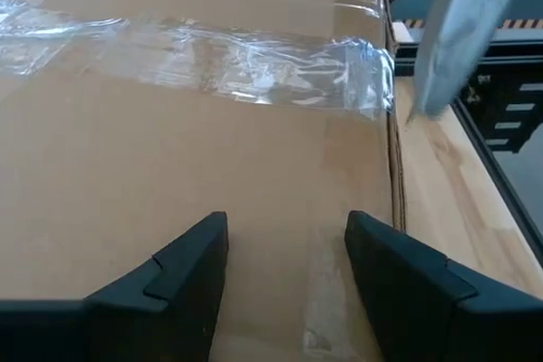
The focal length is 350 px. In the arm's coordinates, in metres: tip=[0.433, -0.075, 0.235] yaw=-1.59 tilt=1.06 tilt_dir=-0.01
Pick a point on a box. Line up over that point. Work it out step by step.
Box: at (126, 169)
Going straight down, the gripper lands at: (288, 238)
Offset right in the image ≈ -0.060 m
Offset up in the image ≈ 0.031 m
Image right, in the arm's axes = (cos(yaw), sin(yaw)) = (cos(-1.59), sin(-1.59)) = (-0.019, -1.000)
Image up, in the arm's axes = (-sin(yaw), cos(yaw)) = (1.000, -0.019)
Move = offset right · image right + offset up · image up = -0.060 · (-0.019, -1.000) + 0.031 · (1.000, -0.019) = (0.032, 0.059) m
New position = tip + move = (0.433, -0.075) + (0.032, 0.059) = (0.465, -0.016) m
Distance to move = √(0.032² + 0.059²) = 0.067 m
Lined up before moving (within 0.02 m)? 0.067 ≥ 0.02, so no
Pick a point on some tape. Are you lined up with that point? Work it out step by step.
Tape: at (179, 49)
Going straight down, the gripper lands at: (288, 238)
Offset right in the image ≈ -0.050 m
Offset up in the image ≈ 0.110 m
Image right, in the arm's axes = (cos(yaw), sin(yaw)) = (cos(-1.59), sin(-1.59)) = (-0.019, -1.000)
Image up, in the arm's axes = (-sin(yaw), cos(yaw)) = (1.000, -0.019)
Move = offset right · image right + offset up · image up = -0.050 · (-0.019, -1.000) + 0.110 · (1.000, -0.019) = (0.111, 0.048) m
New position = tip + move = (0.433, -0.075) + (0.111, 0.048) = (0.544, -0.027) m
Distance to move = √(0.111² + 0.048²) = 0.121 m
Lined up (within 0.02 m)? 0.121 ≥ 0.02, so no
